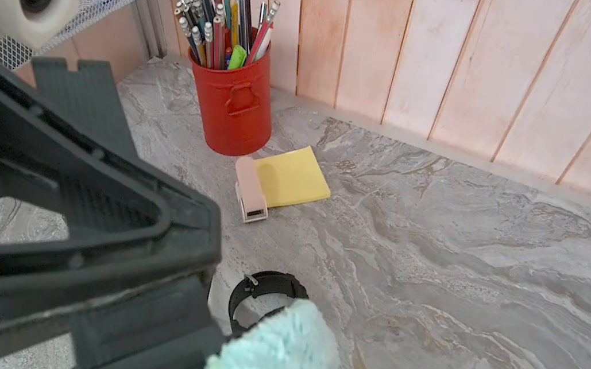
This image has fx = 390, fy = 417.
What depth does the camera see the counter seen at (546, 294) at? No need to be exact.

15 in

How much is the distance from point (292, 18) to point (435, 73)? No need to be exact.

8 in

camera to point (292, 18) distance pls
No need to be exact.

22 in

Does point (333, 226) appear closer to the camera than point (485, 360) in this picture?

nope

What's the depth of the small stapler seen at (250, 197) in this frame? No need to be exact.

16 in

